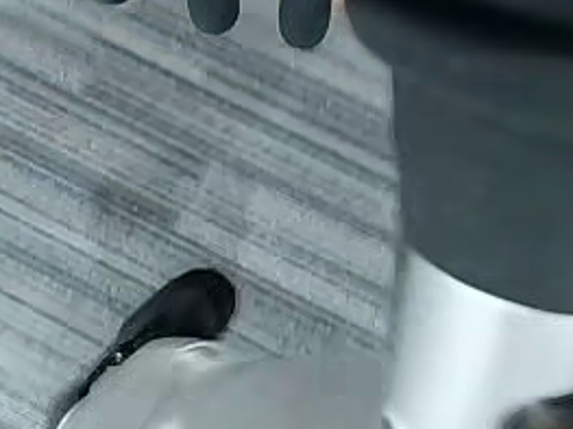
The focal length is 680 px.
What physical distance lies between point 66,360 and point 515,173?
560 mm

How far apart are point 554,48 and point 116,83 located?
0.609m

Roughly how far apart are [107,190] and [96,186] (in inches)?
0.42

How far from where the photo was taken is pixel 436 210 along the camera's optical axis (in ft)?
0.264

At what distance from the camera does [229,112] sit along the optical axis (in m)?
0.634

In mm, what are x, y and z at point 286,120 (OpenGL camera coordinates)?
(-1, 89, -637)

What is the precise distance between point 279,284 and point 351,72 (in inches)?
8.46

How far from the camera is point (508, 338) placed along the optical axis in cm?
8.7

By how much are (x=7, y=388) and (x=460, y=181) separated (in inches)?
22.48

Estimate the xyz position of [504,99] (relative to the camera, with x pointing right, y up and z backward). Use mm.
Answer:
(20, 11, -65)

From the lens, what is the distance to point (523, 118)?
0.213ft

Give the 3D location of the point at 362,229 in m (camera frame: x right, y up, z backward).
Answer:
(0.068, -0.013, -0.620)

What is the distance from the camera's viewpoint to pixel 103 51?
0.636m

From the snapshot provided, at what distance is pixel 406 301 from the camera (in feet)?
0.315

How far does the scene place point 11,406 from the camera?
56.3 centimetres

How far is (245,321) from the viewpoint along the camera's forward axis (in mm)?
593

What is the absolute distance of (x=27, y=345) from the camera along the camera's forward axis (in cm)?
57.4
